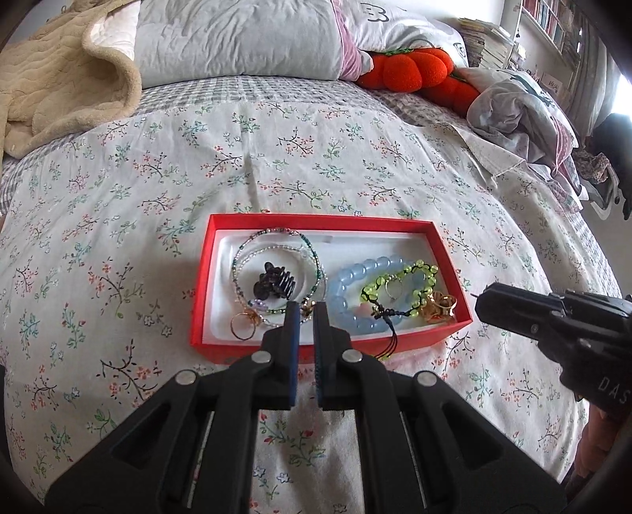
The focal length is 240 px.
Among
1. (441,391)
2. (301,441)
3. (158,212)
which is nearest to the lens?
(441,391)

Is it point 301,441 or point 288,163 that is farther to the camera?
point 288,163

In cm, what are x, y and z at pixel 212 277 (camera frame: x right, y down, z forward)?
(-5.9, 1.8, 14.6)

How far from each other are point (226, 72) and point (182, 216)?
0.49 metres

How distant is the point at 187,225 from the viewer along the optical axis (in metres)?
0.21

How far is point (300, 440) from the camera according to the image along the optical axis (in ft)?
0.41

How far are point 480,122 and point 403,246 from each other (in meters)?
0.60

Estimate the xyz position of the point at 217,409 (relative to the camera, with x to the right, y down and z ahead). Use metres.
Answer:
(-0.024, 0.044, 0.054)

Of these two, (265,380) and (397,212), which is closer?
(265,380)

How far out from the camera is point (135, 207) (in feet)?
0.78

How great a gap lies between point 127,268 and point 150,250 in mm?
29

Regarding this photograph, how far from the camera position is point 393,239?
18.4 cm

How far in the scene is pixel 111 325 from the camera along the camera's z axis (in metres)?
0.14

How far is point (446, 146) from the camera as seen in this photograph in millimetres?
406

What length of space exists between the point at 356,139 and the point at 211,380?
380mm

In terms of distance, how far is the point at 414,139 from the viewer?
388mm

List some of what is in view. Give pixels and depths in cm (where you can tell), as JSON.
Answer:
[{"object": "red box", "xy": [221, 245], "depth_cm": 16.1}, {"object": "beaded necklace", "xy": [277, 256]}]

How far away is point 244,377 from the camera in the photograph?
0.07 metres
